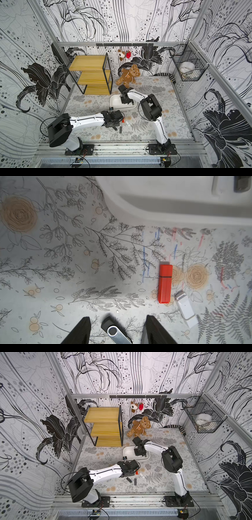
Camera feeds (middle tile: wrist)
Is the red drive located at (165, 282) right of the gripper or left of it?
Right!
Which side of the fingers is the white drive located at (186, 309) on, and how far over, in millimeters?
About 112 mm to the right.
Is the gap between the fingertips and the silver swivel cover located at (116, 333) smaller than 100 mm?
yes
